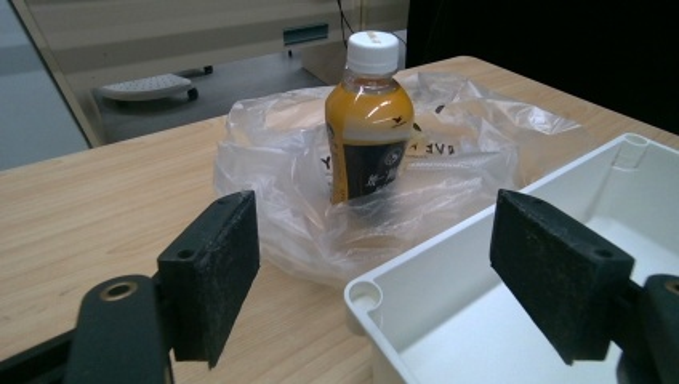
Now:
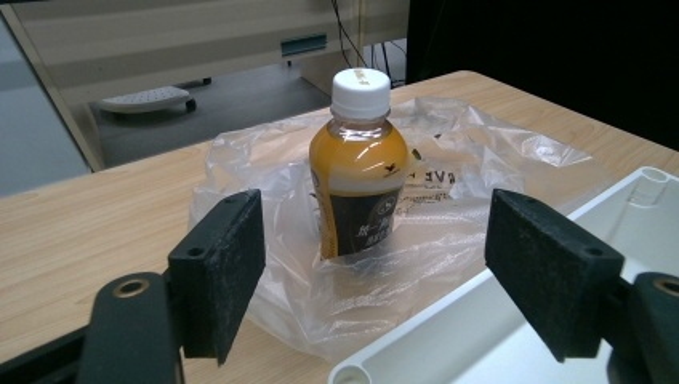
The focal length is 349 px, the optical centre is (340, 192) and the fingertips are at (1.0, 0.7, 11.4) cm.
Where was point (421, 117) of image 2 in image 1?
[424, 90]
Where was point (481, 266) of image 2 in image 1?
[478, 207]
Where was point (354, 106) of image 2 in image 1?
[367, 62]
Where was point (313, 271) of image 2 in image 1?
[326, 217]
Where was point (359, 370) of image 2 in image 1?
[372, 285]
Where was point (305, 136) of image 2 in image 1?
[315, 108]
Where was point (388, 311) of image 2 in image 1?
[396, 239]
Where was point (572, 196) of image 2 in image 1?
[562, 161]
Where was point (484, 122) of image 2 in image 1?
[482, 95]
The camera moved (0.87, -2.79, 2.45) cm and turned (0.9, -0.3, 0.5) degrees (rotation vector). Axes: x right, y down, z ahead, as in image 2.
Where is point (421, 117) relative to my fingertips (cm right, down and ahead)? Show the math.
Same point in image 1: (424, 90)
Lens distortion: small
With the camera's turn undone = (424, 90) rotated by (-0.9, 0.3, -0.5) degrees = (425, 95)
Disparity in y = 95 − 117 = -22 px
Pixels from centre = 95 − 192 = -97 px
Depth = (focal length × move down − pixels from centre × move ahead) / disparity = (349 × (-2.79) − (-97) × 2.45) / (-22) = (-973.71 − (-237.65)) / (-22) = -736.06 / (-22) = 33.5 cm
Right of the camera = (x − centre x) × depth / focal length = (421 − 340) × 33.5 / 349 = 7.8 cm
Down from the camera = (y − centre y) × depth / focal length = (117 − 192) × 33.5 / 349 = -7.2 cm
Offset = (right, down, depth) − fingertips = (7.8, -7.2, 33.5) − (1.0, 0.7, 11.4) = (6.8, -7.9, 22.1) cm
Would closing now pinch that exact spot? no
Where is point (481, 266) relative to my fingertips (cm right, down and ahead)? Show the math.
Same point in image 1: (478, 207)
Lens distortion: small
With the camera's turn undone = (478, 207) rotated by (-0.9, 0.3, -0.5) degrees = (480, 211)
Disparity in y = 211 − 266 = -55 px
Pixels from centre = 211 − 192 = 19 px
Depth = (focal length × move down − pixels from centre × move ahead) / disparity = (349 × (-2.79) − 19 × 2.45) / (-55) = (-973.71 − 46.55) / (-55) = -1020.26 / (-55) = 18.6 cm
Right of the camera = (x − centre x) × depth / focal length = (481 − 340) × 18.6 / 349 = 7.5 cm
Down from the camera = (y − centre y) × depth / focal length = (266 − 192) × 18.6 / 349 = 3.9 cm
Offset = (right, down, depth) − fingertips = (7.5, 3.9, 18.6) − (1.0, 0.7, 11.4) = (6.5, 3.2, 7.2) cm
Would closing now pinch that exact spot? no
